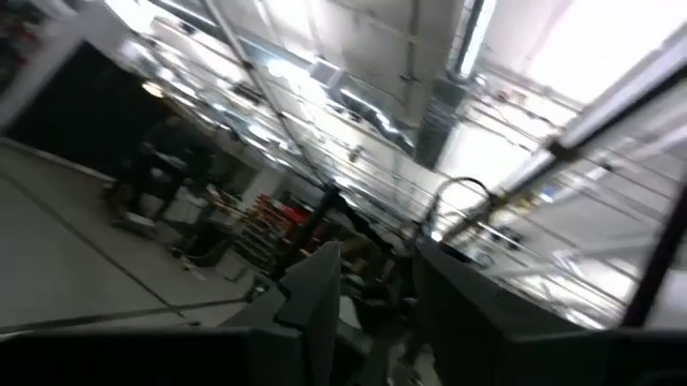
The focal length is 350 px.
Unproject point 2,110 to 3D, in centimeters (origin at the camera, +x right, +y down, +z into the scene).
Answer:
(-348.9, -86.5, 349.5)

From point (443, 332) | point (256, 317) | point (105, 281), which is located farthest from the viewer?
point (105, 281)

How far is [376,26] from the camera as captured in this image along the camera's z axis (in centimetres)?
245.0

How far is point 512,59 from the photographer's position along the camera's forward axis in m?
2.143

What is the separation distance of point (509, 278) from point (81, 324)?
4225 mm

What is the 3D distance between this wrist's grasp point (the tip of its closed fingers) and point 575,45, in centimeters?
227.2

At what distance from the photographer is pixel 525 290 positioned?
4.304 m

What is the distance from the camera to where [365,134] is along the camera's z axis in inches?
168.89

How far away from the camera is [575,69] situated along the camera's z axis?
1.984 meters

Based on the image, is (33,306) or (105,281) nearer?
(33,306)

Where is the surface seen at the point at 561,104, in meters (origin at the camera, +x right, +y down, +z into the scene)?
(1.434, -0.611, 2.291)

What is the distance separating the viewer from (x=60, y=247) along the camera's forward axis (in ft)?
7.712

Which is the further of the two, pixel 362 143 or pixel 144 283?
pixel 362 143

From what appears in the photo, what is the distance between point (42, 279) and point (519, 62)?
10.216 feet

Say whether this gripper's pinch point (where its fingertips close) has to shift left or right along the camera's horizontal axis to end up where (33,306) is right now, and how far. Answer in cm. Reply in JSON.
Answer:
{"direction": "left", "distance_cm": 160.9}

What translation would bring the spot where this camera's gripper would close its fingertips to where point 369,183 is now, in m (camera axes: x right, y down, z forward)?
(0.296, -0.181, 4.477)

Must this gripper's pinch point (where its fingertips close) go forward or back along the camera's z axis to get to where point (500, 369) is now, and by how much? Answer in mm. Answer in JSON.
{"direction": "back", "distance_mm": 52}

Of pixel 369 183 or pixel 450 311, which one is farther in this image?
pixel 369 183

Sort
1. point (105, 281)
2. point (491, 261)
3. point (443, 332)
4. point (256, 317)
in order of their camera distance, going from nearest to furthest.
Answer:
point (256, 317)
point (443, 332)
point (105, 281)
point (491, 261)

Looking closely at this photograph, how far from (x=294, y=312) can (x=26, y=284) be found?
2.544m

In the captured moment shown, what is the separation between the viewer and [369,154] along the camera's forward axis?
449.5 centimetres

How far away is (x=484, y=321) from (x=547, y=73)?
8.211 ft

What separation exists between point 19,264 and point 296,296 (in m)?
2.703

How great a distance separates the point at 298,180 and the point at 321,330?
4895mm

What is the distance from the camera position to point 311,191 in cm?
491.5

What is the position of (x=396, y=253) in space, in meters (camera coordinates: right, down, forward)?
(0.116, 0.133, 0.806)

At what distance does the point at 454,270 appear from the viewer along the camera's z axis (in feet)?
0.270
